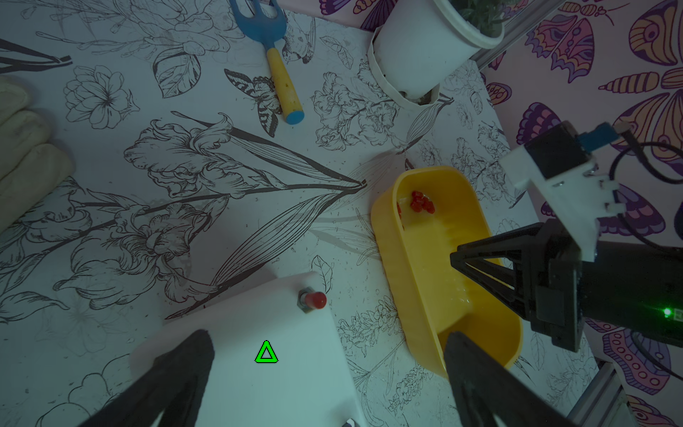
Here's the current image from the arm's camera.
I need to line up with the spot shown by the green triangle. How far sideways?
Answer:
left 3.7 cm
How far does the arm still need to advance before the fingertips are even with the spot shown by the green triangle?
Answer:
2.7 cm
